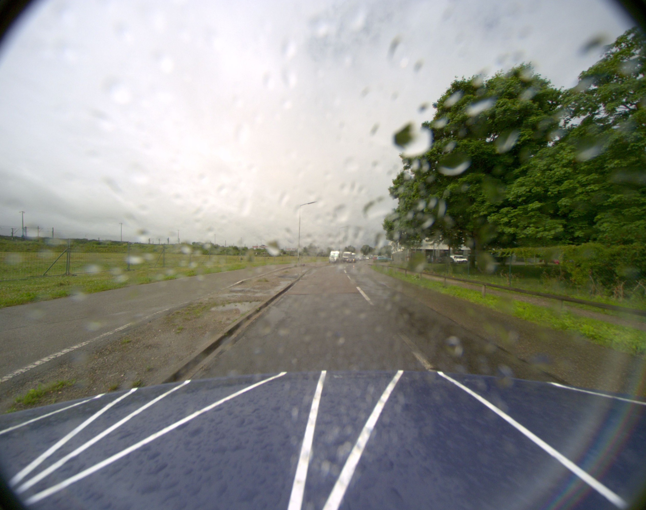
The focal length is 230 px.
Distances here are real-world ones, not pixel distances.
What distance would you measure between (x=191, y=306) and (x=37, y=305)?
3633 mm

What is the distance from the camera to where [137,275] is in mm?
13562

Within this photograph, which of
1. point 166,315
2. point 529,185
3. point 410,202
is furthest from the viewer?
point 410,202

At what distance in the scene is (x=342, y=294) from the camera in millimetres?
9126

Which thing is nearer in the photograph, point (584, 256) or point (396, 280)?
point (584, 256)

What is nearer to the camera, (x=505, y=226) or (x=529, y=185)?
(x=529, y=185)

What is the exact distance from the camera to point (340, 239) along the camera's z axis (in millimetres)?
57094

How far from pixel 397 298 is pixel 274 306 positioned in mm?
4524

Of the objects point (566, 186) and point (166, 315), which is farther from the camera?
point (566, 186)

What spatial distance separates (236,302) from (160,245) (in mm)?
14834

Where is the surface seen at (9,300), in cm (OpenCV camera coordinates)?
(-894, 122, 644)

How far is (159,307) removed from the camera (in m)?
6.56

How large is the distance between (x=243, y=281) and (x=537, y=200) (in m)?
16.4

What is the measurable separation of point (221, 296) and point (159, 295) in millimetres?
2033

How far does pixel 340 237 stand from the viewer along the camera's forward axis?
57084 millimetres

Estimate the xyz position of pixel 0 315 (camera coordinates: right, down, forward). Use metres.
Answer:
(-7.22, 1.30, 5.06)

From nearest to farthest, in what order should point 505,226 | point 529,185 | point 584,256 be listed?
point 584,256
point 529,185
point 505,226

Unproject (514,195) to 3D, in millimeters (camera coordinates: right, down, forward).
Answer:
(9834, -3221, 11706)

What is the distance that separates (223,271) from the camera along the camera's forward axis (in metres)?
17.6

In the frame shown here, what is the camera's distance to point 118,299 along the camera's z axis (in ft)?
24.0

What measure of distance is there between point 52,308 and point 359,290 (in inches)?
377

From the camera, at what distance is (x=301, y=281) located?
15745 mm

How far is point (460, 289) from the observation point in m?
10.2
